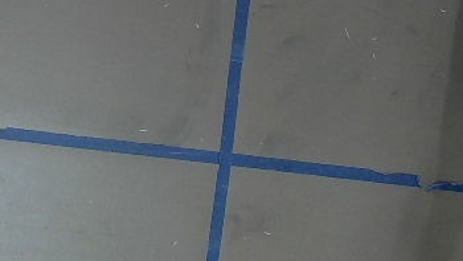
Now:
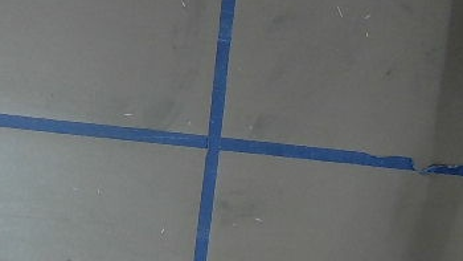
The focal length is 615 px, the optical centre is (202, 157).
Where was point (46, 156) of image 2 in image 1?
[64, 170]
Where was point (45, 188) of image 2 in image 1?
[62, 201]
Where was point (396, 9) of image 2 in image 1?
[401, 32]
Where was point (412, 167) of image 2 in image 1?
[417, 184]
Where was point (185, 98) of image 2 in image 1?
[198, 116]
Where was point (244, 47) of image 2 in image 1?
[255, 66]
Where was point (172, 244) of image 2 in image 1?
[184, 256]
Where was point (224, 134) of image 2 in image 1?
[235, 150]
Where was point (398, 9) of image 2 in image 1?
[404, 32]
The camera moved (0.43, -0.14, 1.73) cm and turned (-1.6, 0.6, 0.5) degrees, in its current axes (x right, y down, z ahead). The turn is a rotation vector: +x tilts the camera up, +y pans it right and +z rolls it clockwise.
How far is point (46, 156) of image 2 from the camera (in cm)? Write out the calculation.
In image 1: (64, 170)
Lens distortion: small
Corrected for the turn = (64, 170) rotated by (1.6, -0.6, -0.5) degrees = (57, 154)
Parallax in x = 57 − 46 = 11 px
Pixels from centre = 57 − 202 = -145 px
Depth = (focal length × move right − pixels from centre × move ahead) / parallax = (615 × 0.43 − (-145) × 1.73) / 11 = (264.45 − (-250.85)) / 11 = 515.3 / 11 = 46.8 cm
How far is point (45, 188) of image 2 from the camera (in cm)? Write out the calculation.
In image 1: (62, 201)
Lens distortion: small
Corrected for the turn = (62, 201) rotated by (1.6, -0.6, -0.5) degrees = (56, 185)
Parallax in x = 56 − 45 = 11 px
Pixels from centre = 56 − 202 = -146 px
Depth = (focal length × move right − pixels from centre × move ahead) / parallax = (615 × 0.43 − (-146) × 1.73) / 11 = (264.45 − (-252.58)) / 11 = 517.03 / 11 = 47.0 cm
